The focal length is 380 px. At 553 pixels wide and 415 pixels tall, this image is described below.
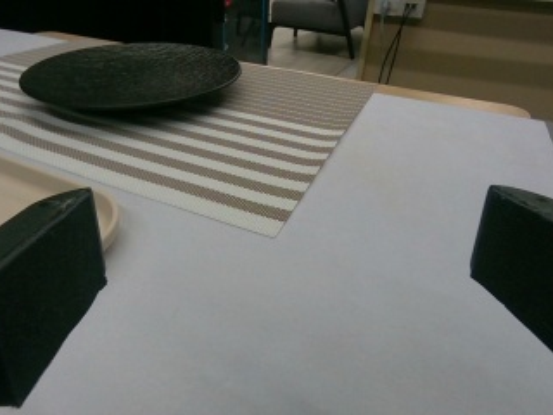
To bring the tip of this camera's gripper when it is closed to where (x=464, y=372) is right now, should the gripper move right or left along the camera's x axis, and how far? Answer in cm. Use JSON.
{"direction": "right", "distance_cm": 6.8}

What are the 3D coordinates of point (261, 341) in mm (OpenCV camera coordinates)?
(-6, 55, 155)

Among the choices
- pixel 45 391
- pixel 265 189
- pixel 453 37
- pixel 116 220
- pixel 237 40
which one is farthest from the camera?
pixel 237 40

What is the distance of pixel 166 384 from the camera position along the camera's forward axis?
5.42 inches

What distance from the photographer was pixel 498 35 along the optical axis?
1287 millimetres

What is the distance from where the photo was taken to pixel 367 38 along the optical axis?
4.684ft

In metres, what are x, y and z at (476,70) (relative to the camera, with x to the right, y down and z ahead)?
(0.706, -0.488, 1.355)

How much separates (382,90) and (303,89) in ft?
0.304

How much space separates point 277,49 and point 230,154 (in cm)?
334.7

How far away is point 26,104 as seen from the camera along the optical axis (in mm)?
340

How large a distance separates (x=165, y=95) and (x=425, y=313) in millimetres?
278

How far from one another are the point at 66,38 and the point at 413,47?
3.953ft

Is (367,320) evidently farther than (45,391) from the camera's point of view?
Yes

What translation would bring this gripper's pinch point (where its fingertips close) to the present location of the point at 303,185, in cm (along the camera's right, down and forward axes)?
(1.4, -2.1, 14.0)

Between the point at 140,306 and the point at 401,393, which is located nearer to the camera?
the point at 401,393

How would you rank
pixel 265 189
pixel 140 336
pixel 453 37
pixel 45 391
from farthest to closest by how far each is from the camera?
pixel 453 37, pixel 265 189, pixel 140 336, pixel 45 391

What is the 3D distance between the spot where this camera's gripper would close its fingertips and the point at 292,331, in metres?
0.066

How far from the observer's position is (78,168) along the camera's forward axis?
0.836 feet

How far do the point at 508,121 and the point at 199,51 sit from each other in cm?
32.9

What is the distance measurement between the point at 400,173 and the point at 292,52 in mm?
3246

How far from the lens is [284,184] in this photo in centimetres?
25.3

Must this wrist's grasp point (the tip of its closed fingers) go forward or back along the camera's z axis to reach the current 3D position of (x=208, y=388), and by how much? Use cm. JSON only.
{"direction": "forward", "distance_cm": 2.5}

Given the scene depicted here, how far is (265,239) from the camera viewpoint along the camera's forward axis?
207mm

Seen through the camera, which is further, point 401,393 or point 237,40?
point 237,40

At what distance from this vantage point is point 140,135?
0.983 ft

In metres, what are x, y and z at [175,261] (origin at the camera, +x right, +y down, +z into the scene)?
(-0.052, 0.028, 0.190)

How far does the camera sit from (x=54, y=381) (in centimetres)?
13.6
